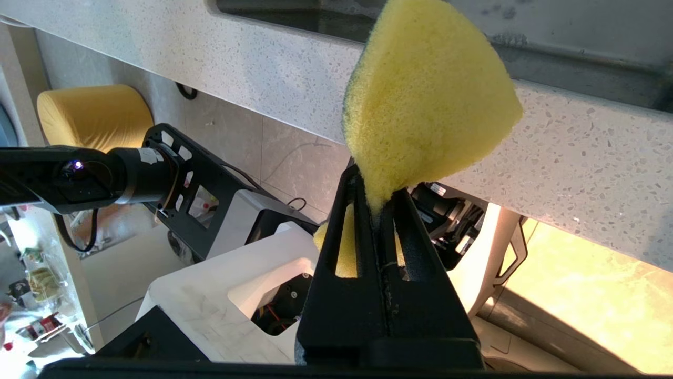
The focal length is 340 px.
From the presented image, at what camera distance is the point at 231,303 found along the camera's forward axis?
0.943 feet

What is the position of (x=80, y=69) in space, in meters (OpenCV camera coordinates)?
(-1.890, -0.897, 2.466)

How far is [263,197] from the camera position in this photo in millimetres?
508

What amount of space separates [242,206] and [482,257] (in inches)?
29.76

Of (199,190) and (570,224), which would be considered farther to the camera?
(199,190)

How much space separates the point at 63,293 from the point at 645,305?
2.06 m

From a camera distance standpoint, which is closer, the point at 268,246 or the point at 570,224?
the point at 570,224

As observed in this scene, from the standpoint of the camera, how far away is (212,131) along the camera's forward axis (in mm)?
1874

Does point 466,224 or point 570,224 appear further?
point 466,224

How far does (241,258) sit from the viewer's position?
349 mm

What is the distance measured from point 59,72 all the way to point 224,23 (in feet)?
10.35

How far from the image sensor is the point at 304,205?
165.5 cm

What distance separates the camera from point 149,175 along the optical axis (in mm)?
516

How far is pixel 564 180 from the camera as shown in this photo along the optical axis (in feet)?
0.85

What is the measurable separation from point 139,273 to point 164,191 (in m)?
1.55

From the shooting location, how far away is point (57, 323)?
144.3 cm

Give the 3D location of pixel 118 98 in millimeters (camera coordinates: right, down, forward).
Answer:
(-1313, -554, 2013)
